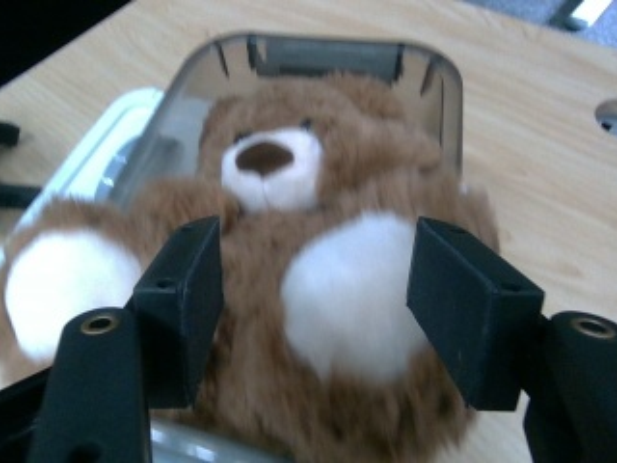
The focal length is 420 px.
Question: Okay, the spot at [581, 253] versus the spot at [33, 286]: which one's closer to the camera?
(a) the spot at [581, 253]
(b) the spot at [33, 286]
Answer: b

Question: Okay, the spot at [191, 186] versus the spot at [542, 240]: which one's closer to the camera?
(a) the spot at [542, 240]
(b) the spot at [191, 186]
Answer: b

Question: Okay, the spot at [548, 155] versus the spot at [16, 282]: which one's closer to the camera?
(a) the spot at [16, 282]
(b) the spot at [548, 155]
Answer: a

Question: Could you tell me how far apart the spot at [542, 240] and the spot at [548, 155] really are?
(a) 15.8cm
(b) 8.5cm
(c) 29.6cm
(d) 55.3cm
Answer: b

Question: How far is the spot at [502, 190] from where the picture was taken?
(a) 92.4cm
(b) 150.4cm
(c) 56.8cm
(d) 34.9cm
Answer: d

